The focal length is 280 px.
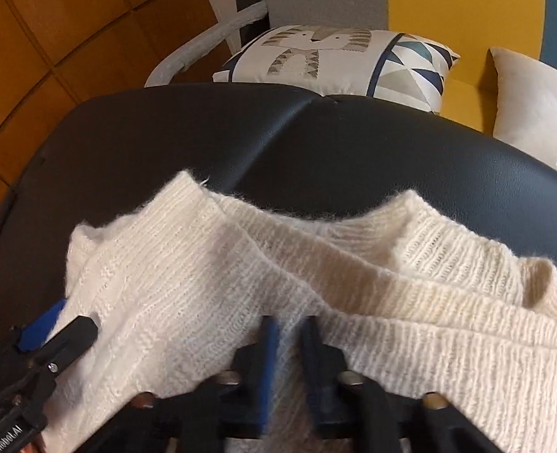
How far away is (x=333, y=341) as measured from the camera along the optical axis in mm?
106

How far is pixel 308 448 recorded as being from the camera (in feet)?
0.268

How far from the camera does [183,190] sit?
0.576ft

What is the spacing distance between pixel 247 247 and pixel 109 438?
11.1 cm

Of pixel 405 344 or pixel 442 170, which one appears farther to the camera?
pixel 442 170

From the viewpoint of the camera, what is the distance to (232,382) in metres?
0.071

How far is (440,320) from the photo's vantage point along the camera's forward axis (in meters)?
0.099

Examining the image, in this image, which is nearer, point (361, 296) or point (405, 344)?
point (405, 344)

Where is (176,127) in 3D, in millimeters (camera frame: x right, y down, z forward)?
(-119, -117, 297)

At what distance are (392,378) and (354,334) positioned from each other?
0.081 feet

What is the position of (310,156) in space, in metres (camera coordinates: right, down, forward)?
(0.025, -0.055, 0.212)

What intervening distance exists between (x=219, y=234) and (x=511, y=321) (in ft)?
0.527

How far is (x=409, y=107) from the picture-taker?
0.214 m

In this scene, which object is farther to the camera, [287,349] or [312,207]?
[312,207]

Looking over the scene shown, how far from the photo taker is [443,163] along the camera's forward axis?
17.5 centimetres

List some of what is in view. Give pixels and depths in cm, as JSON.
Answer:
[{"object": "table", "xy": [384, 152], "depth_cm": 19.4}]

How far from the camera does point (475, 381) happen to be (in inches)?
3.08

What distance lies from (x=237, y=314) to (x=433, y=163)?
0.553 feet
